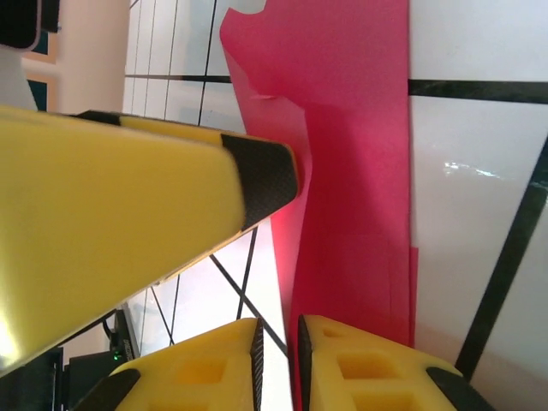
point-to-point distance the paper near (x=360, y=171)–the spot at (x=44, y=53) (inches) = 24.7
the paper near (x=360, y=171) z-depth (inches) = 3.8
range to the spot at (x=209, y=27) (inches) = 8.5
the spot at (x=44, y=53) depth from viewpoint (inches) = 20.8
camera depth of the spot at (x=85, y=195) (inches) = 1.9
